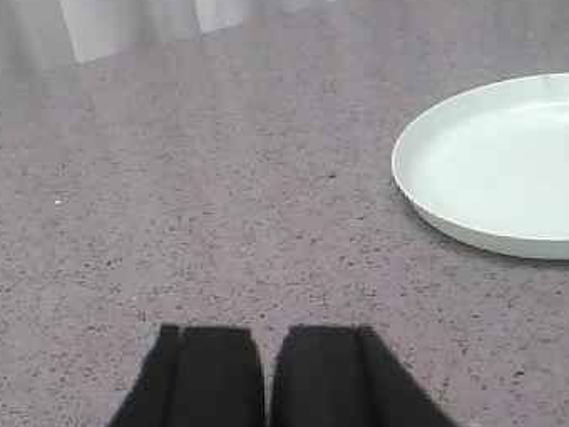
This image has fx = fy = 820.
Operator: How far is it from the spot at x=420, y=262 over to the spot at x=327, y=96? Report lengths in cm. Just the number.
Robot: 23.5
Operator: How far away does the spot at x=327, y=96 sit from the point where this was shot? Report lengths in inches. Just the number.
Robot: 24.9
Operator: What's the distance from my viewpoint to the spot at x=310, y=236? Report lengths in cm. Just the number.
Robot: 47.3
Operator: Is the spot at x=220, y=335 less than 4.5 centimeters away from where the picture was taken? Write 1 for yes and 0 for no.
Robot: 0
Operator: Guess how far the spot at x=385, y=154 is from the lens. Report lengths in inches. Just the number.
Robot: 21.1
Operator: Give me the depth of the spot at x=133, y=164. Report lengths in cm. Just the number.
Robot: 59.6
